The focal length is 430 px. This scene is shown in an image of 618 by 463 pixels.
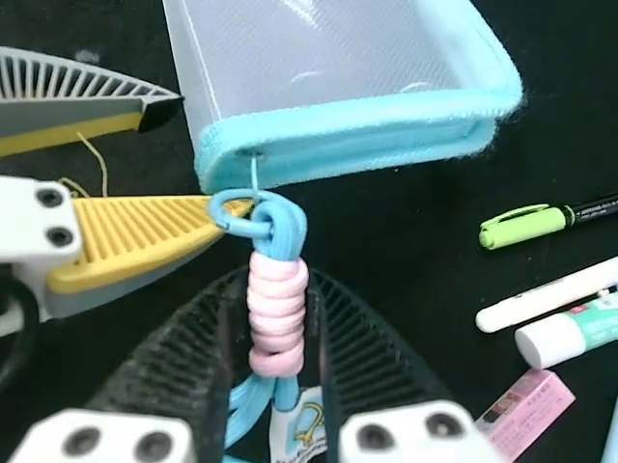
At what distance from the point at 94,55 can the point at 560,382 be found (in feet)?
0.92

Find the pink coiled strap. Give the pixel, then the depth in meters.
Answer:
(278, 323), 0.115 meters

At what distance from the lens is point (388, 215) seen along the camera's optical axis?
22.0 cm

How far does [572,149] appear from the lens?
0.24 m

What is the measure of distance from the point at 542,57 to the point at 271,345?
0.23 meters

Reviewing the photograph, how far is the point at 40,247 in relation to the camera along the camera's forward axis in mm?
92

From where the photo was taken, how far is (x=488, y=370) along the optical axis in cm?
21.0

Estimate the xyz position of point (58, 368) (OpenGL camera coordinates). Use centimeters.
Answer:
(-11.4, -6.1, -19.3)

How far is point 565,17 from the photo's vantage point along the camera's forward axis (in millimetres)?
254

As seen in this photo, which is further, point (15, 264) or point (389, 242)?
point (389, 242)

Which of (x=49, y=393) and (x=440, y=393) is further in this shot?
(x=49, y=393)

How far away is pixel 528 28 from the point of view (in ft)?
0.82

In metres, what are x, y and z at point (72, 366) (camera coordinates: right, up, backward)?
(-0.108, -0.060, -0.194)

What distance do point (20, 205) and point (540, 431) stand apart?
22.3 cm

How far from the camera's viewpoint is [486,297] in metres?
0.22

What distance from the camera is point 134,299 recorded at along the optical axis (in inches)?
7.90

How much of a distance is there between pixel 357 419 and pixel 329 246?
13.7 centimetres
